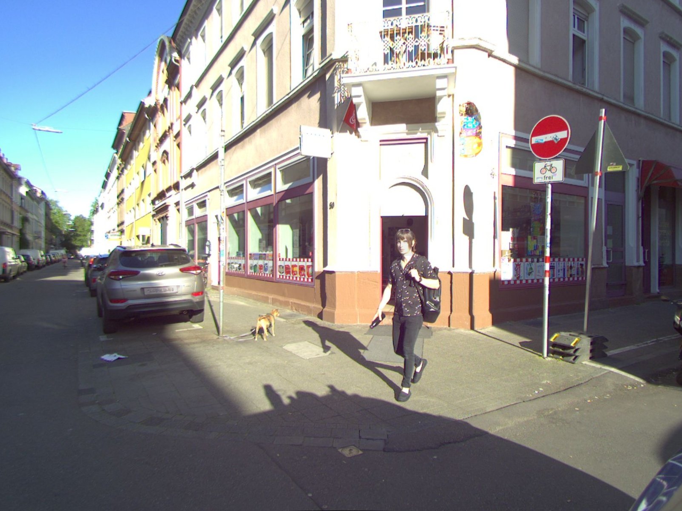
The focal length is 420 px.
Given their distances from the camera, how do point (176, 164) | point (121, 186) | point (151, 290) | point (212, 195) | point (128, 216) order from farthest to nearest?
point (121, 186) → point (128, 216) → point (176, 164) → point (212, 195) → point (151, 290)

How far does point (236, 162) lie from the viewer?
13.9 meters

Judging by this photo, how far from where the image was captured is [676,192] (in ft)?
43.7

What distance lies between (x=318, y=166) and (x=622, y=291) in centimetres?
876

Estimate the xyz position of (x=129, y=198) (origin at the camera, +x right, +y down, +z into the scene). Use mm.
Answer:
(-21439, -5581, 42820)

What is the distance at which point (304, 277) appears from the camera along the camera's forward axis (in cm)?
985

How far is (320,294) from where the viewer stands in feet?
29.9

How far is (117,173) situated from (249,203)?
152 feet

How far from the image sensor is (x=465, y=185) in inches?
308

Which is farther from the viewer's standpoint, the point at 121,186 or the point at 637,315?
the point at 121,186

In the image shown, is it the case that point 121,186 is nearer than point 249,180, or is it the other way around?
point 249,180

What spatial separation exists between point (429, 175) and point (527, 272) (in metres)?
2.95

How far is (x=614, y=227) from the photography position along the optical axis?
36.3 ft

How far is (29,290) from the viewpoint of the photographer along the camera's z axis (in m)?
18.4

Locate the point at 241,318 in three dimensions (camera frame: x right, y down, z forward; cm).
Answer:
(-218, 133, 928)

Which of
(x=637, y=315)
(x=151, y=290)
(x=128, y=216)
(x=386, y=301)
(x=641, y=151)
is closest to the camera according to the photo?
(x=386, y=301)

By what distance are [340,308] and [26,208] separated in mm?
85976

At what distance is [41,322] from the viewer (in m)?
9.60

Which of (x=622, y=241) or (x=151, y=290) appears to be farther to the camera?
(x=622, y=241)

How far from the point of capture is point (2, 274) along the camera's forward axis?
22778mm

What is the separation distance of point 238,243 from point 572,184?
34.7ft

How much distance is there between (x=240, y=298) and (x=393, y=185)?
21.8 ft

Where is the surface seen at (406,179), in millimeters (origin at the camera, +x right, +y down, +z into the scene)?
(1273, -1431, 8224)
